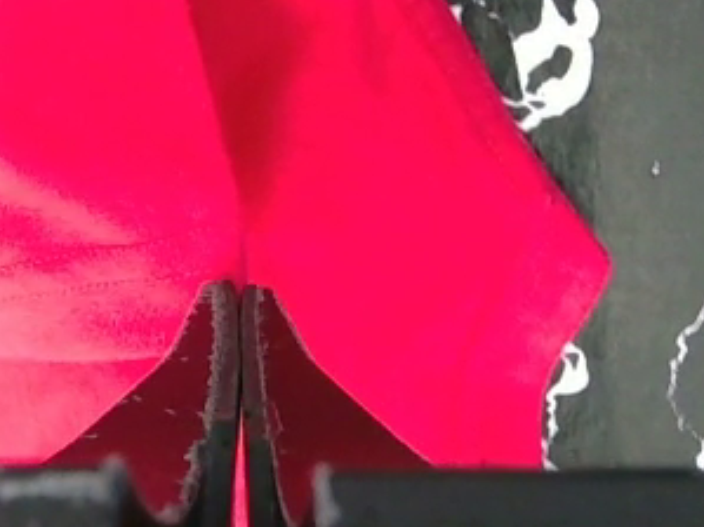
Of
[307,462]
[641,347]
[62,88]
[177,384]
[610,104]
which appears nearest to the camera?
[307,462]

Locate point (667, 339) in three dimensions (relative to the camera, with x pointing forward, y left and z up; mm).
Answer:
(217, -70, -17)

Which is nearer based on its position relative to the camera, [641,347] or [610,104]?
[610,104]

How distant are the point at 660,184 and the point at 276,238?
8.1 cm

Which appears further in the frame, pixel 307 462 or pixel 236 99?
pixel 236 99

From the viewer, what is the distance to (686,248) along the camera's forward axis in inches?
8.16

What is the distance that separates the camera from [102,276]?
0.617 feet

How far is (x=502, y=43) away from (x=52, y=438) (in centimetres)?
13.5

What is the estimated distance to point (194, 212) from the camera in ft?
0.595

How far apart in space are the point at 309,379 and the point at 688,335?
13.9 cm

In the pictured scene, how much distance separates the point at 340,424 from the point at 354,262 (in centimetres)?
10.3

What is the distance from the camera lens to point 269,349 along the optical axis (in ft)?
0.370

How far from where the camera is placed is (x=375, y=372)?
204 millimetres

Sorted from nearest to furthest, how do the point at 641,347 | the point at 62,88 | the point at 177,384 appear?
the point at 177,384
the point at 62,88
the point at 641,347

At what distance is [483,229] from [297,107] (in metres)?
0.046

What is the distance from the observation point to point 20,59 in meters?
0.169

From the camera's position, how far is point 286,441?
0.086 meters

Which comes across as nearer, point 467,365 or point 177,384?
point 177,384

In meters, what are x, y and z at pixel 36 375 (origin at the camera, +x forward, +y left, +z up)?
(0.206, 0.072, -0.026)

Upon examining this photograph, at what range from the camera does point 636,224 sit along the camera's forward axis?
20.4 centimetres

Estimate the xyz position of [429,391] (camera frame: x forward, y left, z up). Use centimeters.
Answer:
(20.8, -1.6, -2.8)

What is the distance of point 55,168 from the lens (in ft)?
0.576

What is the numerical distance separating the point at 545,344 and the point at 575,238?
0.026m
